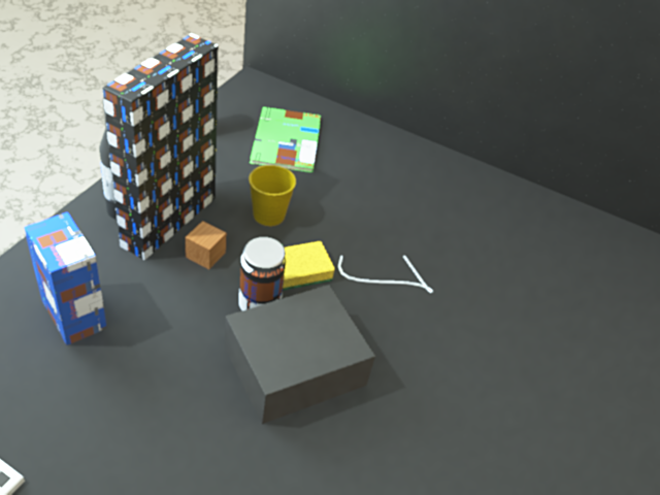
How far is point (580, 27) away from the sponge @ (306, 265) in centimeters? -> 62.6
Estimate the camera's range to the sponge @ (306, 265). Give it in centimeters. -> 115.8
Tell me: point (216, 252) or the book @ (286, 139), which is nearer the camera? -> point (216, 252)
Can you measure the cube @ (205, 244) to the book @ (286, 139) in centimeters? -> 37.6
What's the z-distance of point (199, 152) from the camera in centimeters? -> 115.9
